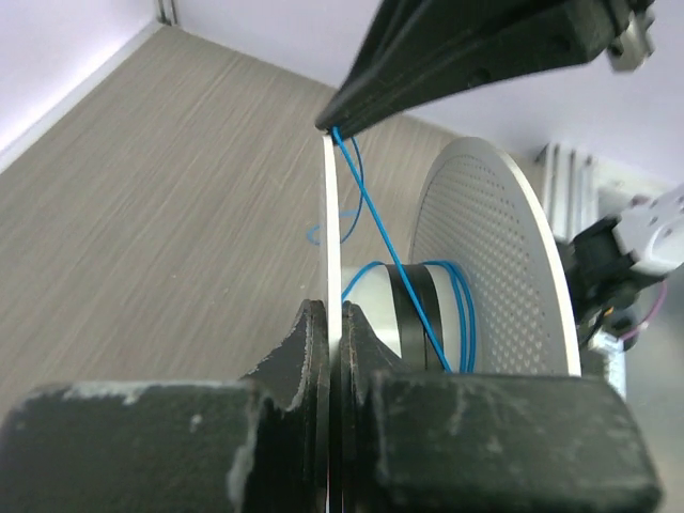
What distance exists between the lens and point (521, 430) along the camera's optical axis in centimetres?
3.2

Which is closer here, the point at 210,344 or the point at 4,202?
the point at 210,344

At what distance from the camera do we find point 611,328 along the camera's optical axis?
562 millimetres

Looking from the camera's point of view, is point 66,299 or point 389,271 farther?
point 66,299

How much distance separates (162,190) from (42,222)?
14.3 centimetres

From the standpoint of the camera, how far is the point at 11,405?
40.2cm

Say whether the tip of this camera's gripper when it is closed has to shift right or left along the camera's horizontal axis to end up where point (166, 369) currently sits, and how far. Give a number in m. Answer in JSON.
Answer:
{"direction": "left", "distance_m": 0.184}

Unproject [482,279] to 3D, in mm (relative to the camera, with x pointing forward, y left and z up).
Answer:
(165, -55, -8)

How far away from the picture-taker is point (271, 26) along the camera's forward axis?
0.718 metres

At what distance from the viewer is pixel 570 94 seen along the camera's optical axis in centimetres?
65.3

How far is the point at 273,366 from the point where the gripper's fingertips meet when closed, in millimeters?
63

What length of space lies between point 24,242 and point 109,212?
0.318 feet

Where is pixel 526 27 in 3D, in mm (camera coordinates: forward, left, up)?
(140, -62, 78)

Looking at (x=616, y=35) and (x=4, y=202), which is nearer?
(x=616, y=35)

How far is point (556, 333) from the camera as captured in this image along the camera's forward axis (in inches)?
4.58

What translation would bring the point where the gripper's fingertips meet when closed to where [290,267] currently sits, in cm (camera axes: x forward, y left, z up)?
(37.9, 6.3, 0.7)

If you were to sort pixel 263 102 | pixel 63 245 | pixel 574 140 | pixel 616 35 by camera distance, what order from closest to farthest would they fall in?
1. pixel 616 35
2. pixel 63 245
3. pixel 263 102
4. pixel 574 140

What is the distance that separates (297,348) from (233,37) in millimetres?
780

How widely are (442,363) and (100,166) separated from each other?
1.836 ft

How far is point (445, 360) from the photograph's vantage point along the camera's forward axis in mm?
165

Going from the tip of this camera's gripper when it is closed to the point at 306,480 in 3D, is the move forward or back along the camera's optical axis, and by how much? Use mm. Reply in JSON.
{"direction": "back", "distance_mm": 86}

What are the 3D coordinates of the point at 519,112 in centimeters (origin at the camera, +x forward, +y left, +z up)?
(70.4, -29.9, 24.7)

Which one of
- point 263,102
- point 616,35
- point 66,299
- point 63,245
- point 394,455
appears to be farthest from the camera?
point 263,102

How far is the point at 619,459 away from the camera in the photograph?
3.1cm

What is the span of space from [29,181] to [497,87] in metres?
0.691

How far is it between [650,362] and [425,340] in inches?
21.24

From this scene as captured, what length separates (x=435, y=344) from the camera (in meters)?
0.166
